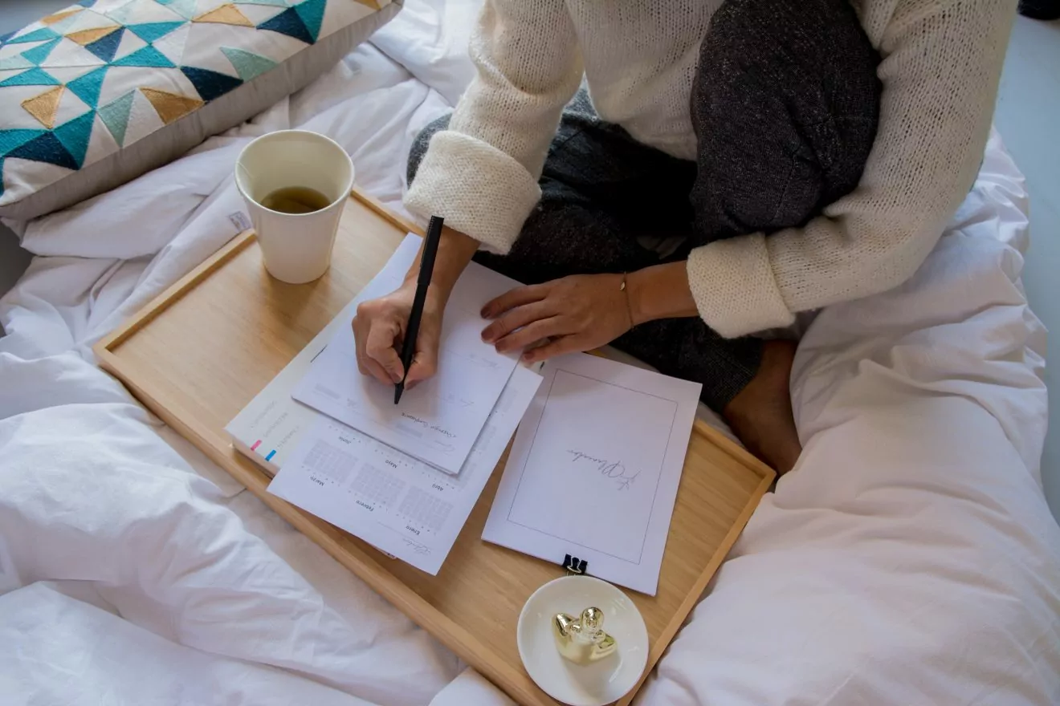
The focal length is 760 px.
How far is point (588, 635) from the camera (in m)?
0.64
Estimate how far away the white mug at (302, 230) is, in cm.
78.5
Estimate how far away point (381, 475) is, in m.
0.69
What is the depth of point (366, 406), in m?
0.74
